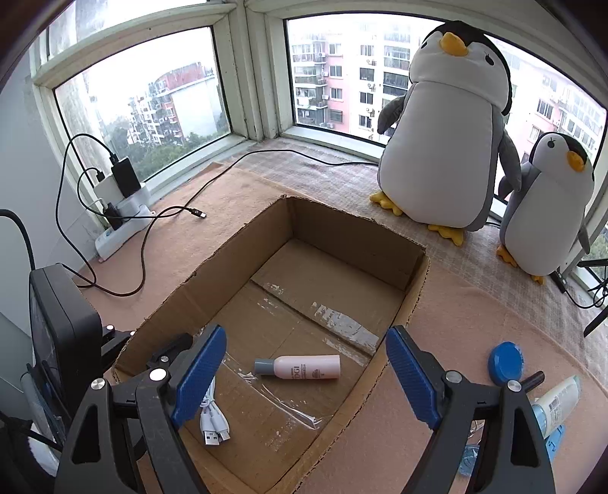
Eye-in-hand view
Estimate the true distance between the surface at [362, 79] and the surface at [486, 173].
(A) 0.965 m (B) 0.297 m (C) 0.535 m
(B)
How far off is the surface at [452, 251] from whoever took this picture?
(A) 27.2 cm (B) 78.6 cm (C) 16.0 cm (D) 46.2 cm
(A)
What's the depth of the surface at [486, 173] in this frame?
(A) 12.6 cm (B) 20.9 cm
(B)
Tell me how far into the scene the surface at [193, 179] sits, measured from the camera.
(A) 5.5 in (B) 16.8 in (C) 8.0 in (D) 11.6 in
(B)
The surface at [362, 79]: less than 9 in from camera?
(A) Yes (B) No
(B)
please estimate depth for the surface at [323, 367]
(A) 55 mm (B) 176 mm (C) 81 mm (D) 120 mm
(B)
